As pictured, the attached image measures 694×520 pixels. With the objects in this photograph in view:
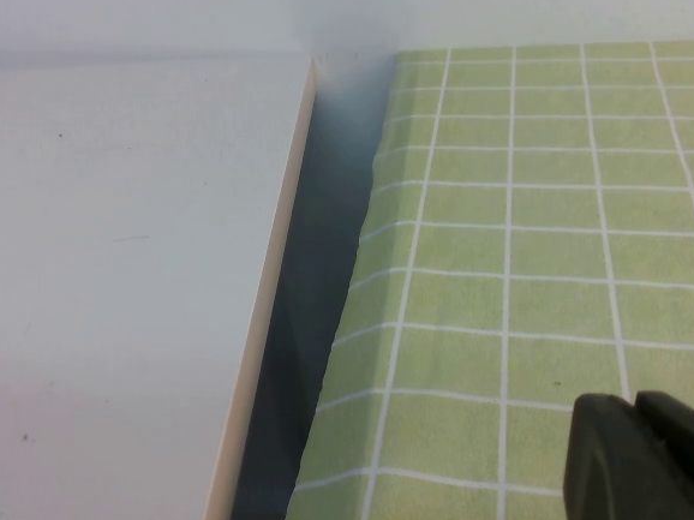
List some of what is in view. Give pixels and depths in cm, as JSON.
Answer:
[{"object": "white panel", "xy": [115, 302], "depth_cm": 37.6}]

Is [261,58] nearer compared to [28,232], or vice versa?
[28,232]

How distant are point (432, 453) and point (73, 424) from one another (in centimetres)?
15.6

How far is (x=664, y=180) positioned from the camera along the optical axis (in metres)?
0.401

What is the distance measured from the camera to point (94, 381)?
33.4 centimetres

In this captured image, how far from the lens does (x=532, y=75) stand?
1.667 ft

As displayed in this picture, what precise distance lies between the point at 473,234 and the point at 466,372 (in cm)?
9.6

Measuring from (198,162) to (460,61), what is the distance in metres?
0.206

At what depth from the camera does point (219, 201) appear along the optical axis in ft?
1.443

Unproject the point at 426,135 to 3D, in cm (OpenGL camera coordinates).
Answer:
(5.0, 7.9, -45.9)

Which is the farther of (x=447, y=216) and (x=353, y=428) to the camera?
(x=447, y=216)

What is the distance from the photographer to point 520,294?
1.117 ft

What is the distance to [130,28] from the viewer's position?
0.577 metres

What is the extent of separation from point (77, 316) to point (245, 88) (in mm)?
250

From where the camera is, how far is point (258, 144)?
0.488 metres

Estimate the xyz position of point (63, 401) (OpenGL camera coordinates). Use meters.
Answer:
(-0.128, -0.064, -0.326)

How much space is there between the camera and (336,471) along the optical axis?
280 millimetres

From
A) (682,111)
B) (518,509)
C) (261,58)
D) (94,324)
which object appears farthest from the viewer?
(261,58)
